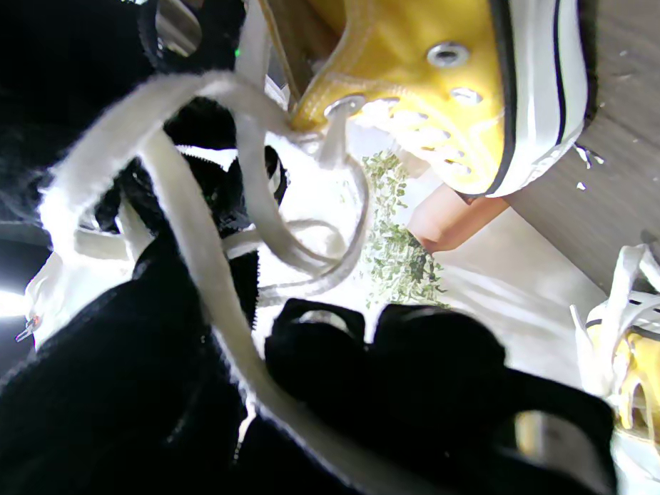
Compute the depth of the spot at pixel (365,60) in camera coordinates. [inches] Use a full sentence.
Looking through the camera, the spot at pixel (365,60) is about 3.5 inches away.
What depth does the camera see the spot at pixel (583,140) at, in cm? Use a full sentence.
The distance between the lens and the spot at pixel (583,140) is 18.7 centimetres.
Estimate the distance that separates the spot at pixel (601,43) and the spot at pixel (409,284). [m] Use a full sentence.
A string stretched from the spot at pixel (601,43) to the spot at pixel (409,284) would measure 0.433 metres.
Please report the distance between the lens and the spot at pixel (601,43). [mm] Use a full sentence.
Measured from the camera, the spot at pixel (601,43) is 125 millimetres away.
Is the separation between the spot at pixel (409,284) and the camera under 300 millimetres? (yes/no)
no
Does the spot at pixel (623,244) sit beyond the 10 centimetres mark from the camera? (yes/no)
yes
